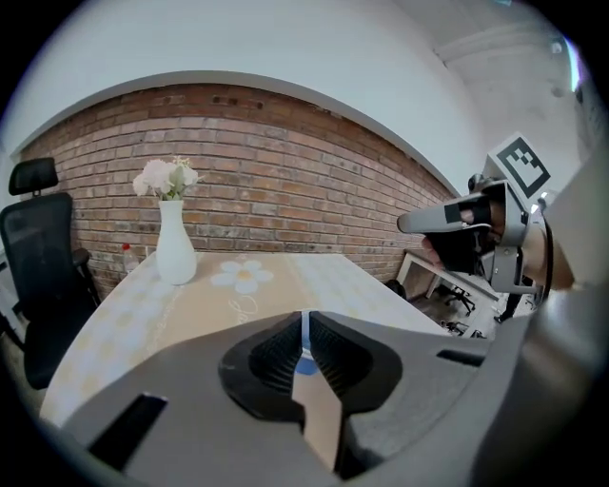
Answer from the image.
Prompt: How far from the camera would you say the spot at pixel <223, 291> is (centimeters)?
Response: 31.0 cm

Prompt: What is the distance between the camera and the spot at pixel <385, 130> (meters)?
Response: 0.572 m

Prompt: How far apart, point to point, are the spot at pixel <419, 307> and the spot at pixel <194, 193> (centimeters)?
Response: 246.5 cm

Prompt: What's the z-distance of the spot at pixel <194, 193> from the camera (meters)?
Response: 0.508 m

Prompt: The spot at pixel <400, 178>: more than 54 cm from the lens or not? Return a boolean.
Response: true

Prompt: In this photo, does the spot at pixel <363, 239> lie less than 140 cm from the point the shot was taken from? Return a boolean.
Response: true

